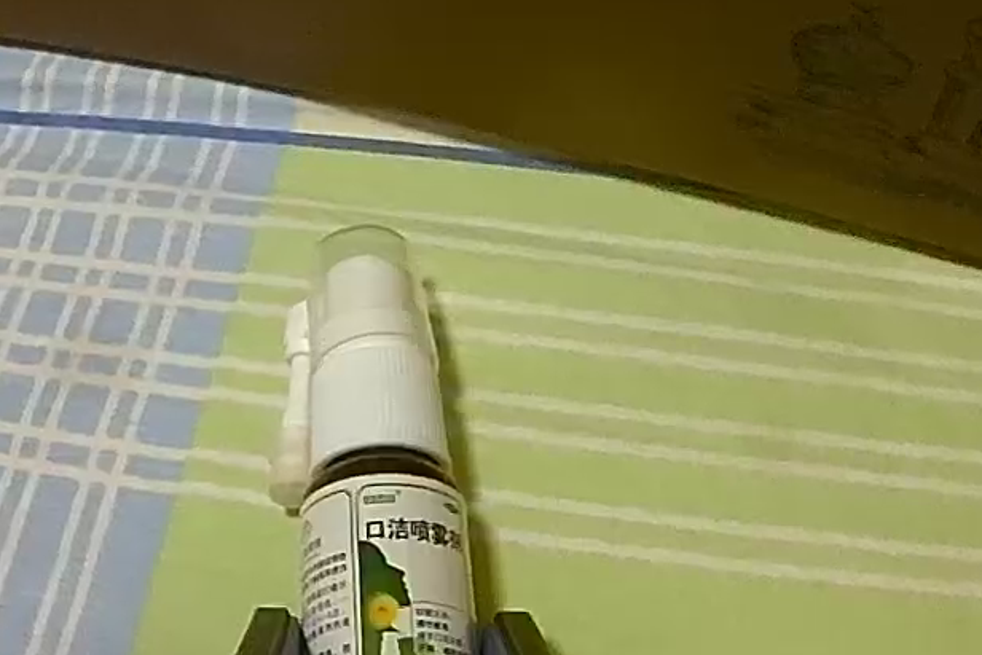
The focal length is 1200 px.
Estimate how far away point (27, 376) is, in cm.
20.4
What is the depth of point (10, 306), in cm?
21.2
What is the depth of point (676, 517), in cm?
18.1
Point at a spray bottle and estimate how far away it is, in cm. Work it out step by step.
Pixel: (364, 478)
Opposite edges: (302, 527), (465, 506)
Size in the image = √((465 - 302)² + (527 - 506)²) = 164 px
Physical size ≈ 2.1 cm
Distance = focal length · physical size / size in the image = 1200 · 2.1 / 164 = 15.4 cm
